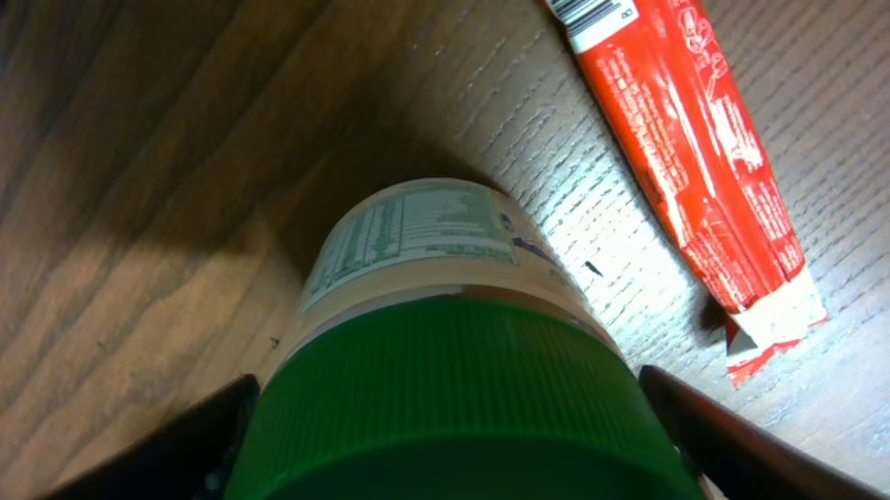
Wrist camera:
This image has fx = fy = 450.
Seen from the gripper's frame, the fingertips reach the red packet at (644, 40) by moving 1.7 inches right, 2.8 inches up and 1.4 inches forward.
